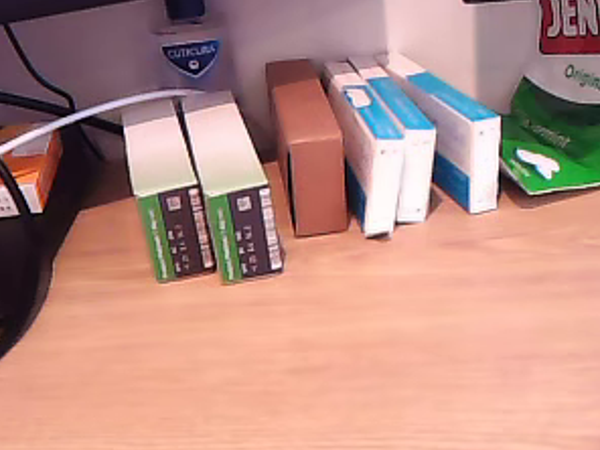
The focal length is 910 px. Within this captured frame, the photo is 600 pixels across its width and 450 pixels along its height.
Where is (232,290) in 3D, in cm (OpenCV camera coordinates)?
(-3.4, 3.3, 45.4)

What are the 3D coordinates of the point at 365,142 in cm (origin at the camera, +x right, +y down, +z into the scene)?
(3.4, -4.2, 48.5)

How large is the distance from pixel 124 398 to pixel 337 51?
1.014ft

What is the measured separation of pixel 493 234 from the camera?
477mm

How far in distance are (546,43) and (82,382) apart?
347 mm

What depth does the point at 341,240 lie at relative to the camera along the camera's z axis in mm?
491

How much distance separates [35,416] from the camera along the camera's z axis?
1.235 feet

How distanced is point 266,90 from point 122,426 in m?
0.314

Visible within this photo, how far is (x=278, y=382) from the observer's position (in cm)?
37.7

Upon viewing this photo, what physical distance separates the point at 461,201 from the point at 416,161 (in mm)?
43

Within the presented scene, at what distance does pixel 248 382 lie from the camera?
38.0cm

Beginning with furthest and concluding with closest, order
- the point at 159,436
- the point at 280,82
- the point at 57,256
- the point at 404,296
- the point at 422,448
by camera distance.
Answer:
1. the point at 280,82
2. the point at 57,256
3. the point at 404,296
4. the point at 159,436
5. the point at 422,448

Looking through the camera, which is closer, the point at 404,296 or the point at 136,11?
the point at 404,296

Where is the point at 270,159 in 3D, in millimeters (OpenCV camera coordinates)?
(-19, -42, 595)

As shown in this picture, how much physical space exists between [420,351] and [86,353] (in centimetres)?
15.2

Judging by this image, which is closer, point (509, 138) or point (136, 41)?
point (509, 138)

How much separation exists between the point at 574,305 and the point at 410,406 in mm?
102

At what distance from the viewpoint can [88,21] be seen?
23.22 inches

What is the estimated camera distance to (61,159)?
1.888ft

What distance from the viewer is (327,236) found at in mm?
498

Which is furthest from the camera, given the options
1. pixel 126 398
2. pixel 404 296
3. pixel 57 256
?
pixel 57 256

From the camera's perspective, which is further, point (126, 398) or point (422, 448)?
point (126, 398)

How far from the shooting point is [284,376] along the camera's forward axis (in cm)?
38.2
